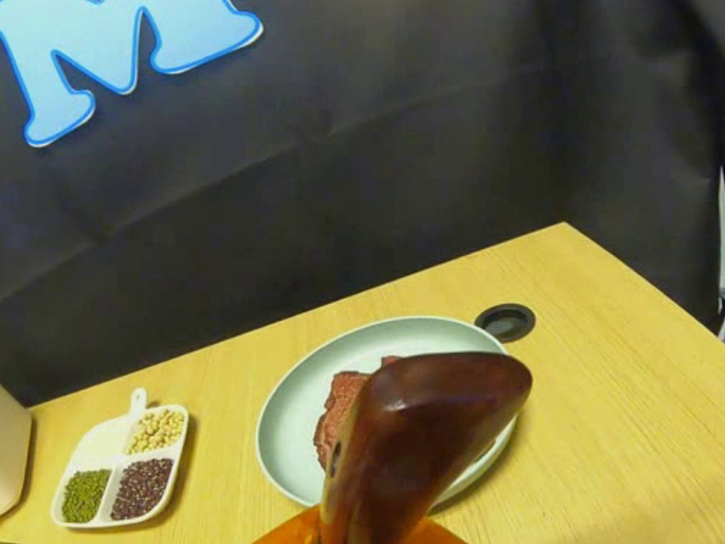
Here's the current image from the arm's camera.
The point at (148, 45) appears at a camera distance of forty-seven centimetres.
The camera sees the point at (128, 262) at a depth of fifty-six centimetres.
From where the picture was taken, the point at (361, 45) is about forty-nine centimetres away.
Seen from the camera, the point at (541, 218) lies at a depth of fifty-eight centimetres.
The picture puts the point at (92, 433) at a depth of forty-one centimetres.
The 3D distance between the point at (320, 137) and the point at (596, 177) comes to thirty-five centimetres.
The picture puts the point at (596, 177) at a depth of fifty-three centimetres.
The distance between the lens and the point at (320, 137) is fifty-four centimetres.
